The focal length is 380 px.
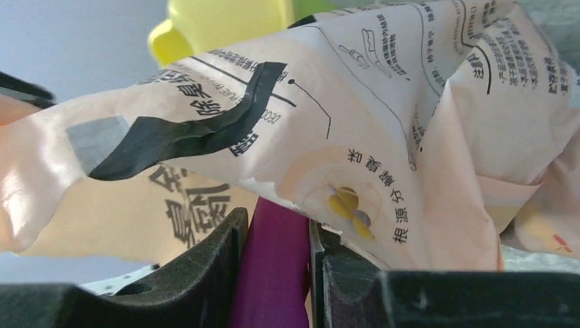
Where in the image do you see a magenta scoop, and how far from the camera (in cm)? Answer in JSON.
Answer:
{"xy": [268, 312], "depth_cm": 9.6}

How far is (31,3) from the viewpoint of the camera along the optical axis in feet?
2.132

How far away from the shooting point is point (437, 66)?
0.165m

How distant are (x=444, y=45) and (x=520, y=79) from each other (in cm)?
3.8

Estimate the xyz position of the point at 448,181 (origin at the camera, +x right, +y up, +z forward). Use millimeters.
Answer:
(58, -7, 137)

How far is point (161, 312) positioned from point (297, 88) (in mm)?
88

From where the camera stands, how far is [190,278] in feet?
0.268

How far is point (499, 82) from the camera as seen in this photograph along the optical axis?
13.9 cm

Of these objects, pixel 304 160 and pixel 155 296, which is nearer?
pixel 155 296

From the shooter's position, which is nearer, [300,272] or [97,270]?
[300,272]

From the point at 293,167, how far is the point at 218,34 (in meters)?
0.198

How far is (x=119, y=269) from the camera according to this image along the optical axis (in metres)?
0.813

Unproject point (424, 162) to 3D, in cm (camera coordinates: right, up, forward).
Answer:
(5.2, 0.1, 14.5)

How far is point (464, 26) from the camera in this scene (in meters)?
0.170

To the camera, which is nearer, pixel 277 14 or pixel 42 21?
pixel 277 14

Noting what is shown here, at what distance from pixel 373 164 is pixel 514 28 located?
0.321 ft

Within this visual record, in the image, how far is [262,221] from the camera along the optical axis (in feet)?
0.411

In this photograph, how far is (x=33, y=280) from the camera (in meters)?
0.743
